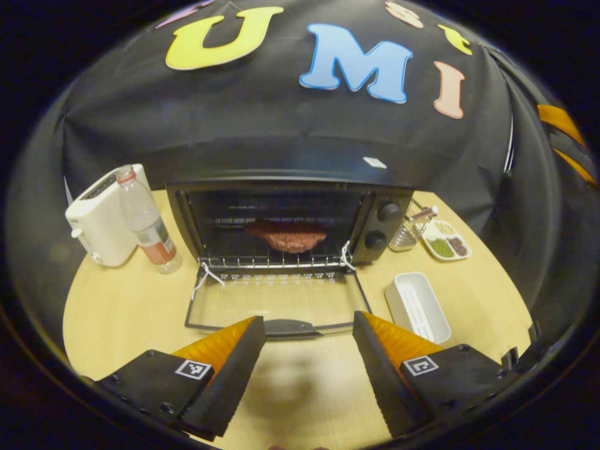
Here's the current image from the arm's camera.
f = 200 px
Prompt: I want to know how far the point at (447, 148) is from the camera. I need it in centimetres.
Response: Around 55.8 cm.

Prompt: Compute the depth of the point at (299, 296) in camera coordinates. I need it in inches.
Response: Maybe 12.3 in.

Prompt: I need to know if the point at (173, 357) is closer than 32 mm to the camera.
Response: no

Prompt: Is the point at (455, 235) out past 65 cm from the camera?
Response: no

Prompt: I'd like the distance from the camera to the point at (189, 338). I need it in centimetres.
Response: Looks like 22.4 cm.

